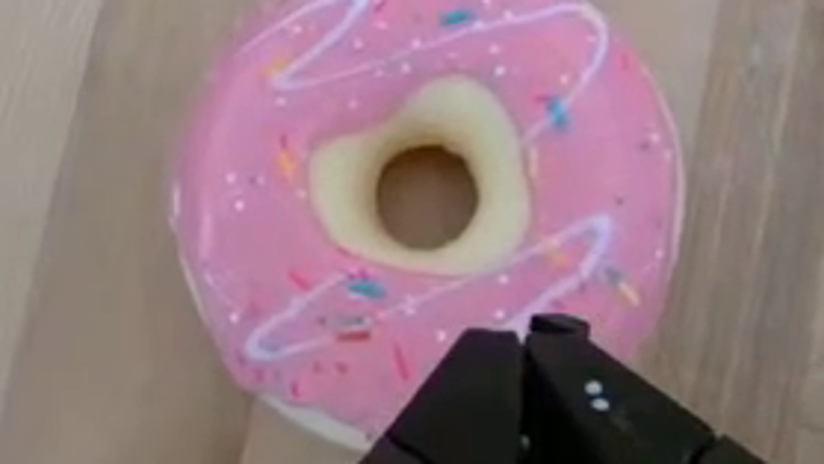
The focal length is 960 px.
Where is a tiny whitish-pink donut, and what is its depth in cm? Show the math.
Pixel: (338, 326)
Endpoints: (182, 255), (664, 106)
Size in the image = sqrt((664 - 182)^2 + (255 - 106)^2) = 505 px
Real size: about 7.7 cm
Distance = focal length * real size / size in the image = 960 * 7.7 / 505 = 14.6 cm
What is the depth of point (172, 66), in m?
0.181
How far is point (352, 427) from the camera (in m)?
0.143
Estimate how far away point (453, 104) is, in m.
0.147
